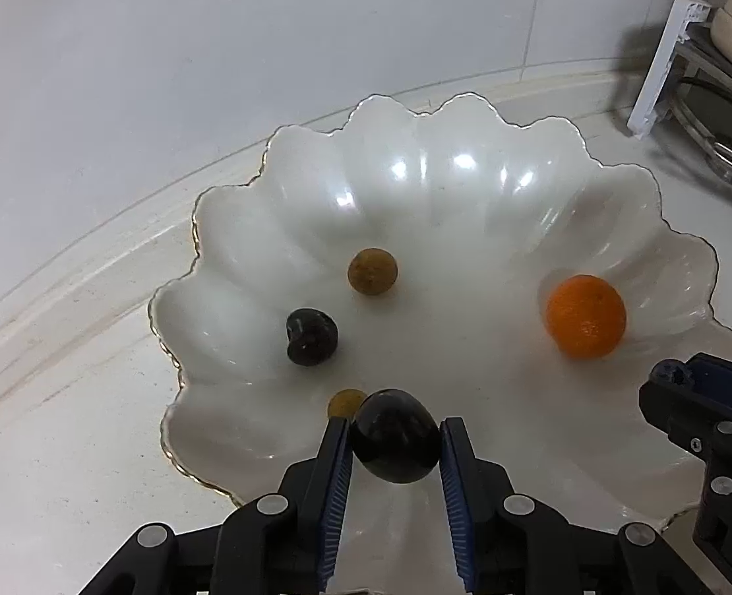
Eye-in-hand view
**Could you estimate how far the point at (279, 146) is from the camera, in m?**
about 0.221 m

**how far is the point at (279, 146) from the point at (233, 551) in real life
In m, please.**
about 0.211 m

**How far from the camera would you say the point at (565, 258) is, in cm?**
about 23.1 cm

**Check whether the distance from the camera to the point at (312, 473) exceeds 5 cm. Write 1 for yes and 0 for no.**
1

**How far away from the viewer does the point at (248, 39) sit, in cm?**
about 18.0 cm

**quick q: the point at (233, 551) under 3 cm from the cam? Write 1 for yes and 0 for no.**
0

